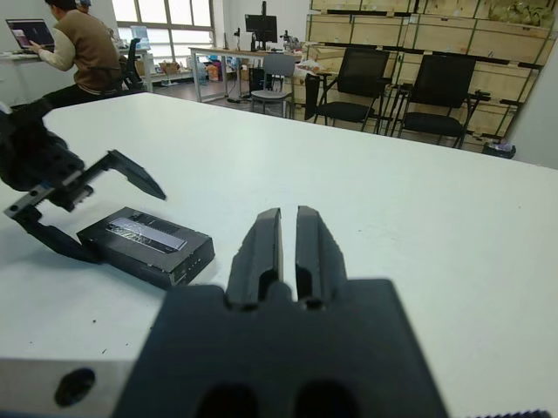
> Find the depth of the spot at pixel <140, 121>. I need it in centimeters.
65.0
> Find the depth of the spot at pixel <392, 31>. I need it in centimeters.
238.7
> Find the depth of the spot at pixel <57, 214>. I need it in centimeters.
30.0
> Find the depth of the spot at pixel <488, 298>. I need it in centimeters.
23.6
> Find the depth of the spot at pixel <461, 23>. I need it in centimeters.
208.8
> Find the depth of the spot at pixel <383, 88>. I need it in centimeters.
237.5
